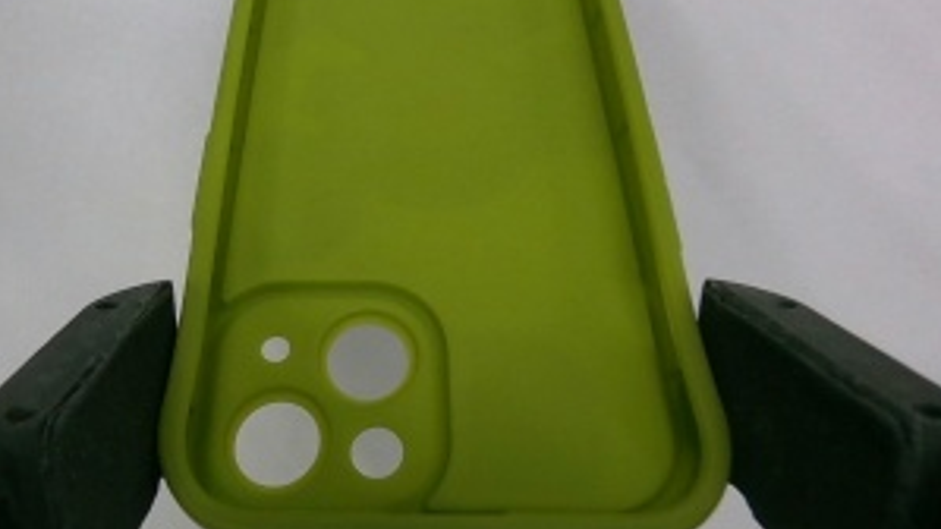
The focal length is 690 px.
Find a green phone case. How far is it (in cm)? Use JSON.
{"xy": [442, 215], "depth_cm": 11.2}
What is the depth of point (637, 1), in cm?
22.0
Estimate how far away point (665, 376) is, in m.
0.094
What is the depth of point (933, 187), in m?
0.206
